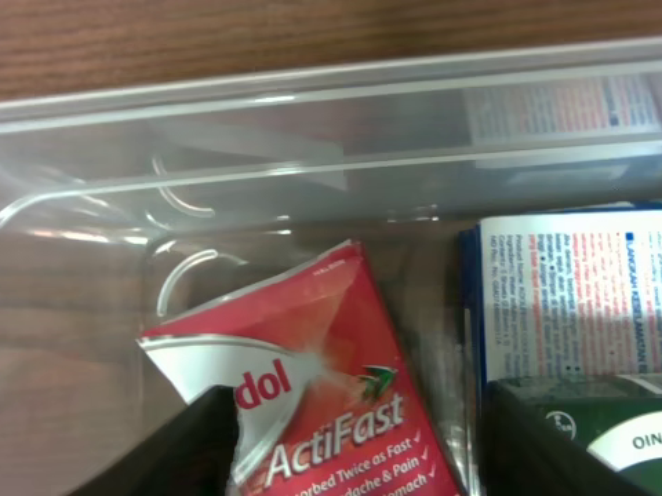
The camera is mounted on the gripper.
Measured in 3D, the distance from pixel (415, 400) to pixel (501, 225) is five centimetres.
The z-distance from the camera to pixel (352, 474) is eleven centimetres.
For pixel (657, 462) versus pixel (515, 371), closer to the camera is pixel (657, 462).
